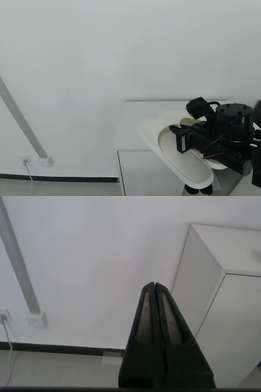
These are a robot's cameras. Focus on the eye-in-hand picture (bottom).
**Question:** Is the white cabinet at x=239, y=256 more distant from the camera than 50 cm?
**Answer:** No.

